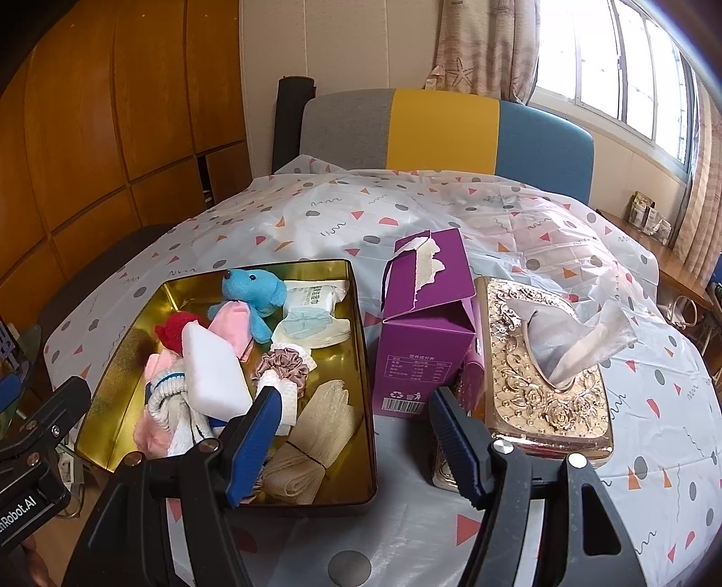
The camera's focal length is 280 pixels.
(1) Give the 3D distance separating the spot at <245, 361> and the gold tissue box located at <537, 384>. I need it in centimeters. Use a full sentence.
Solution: As the crow flies, the spot at <245, 361> to the gold tissue box located at <537, 384> is 26.4 cm.
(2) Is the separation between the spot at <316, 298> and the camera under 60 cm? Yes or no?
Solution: yes
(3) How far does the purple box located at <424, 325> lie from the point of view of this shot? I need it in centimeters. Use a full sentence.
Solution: From where the picture was taken, the purple box located at <424, 325> is about 16.3 cm away.
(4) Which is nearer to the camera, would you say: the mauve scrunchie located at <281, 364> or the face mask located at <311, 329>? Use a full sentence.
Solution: In this photo, of the mauve scrunchie located at <281, 364> and the face mask located at <311, 329>, the one closer to the camera is the mauve scrunchie.
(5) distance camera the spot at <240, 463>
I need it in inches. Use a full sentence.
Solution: The range from the camera to the spot at <240, 463> is 2.8 in.
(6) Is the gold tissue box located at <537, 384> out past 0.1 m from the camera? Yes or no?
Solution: yes
